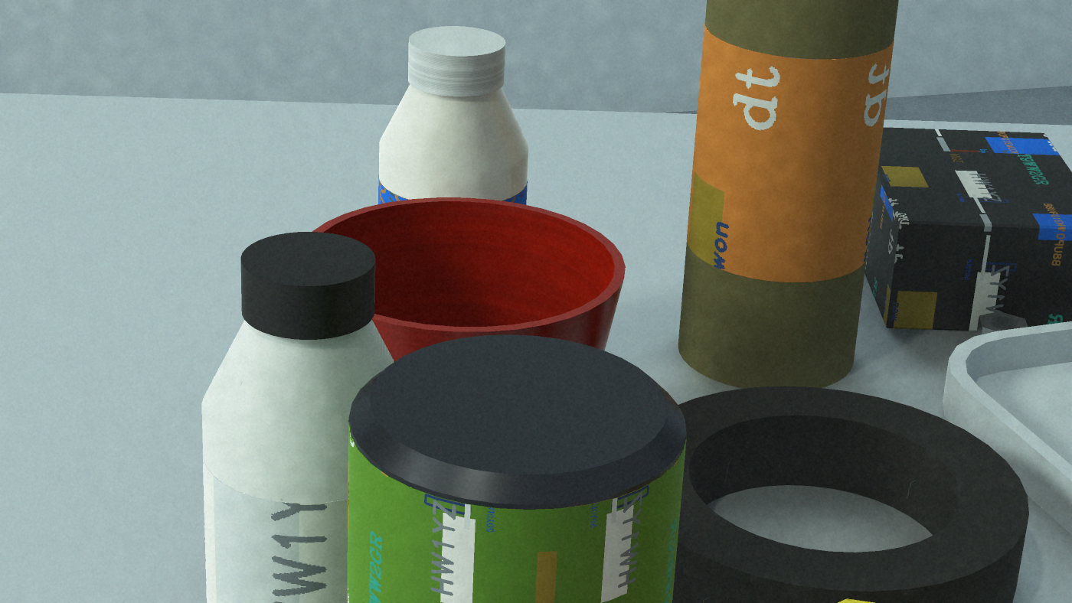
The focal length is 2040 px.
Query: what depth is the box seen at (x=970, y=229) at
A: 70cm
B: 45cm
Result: A
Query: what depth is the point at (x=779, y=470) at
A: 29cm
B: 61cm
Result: B
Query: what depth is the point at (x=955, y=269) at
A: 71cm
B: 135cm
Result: A
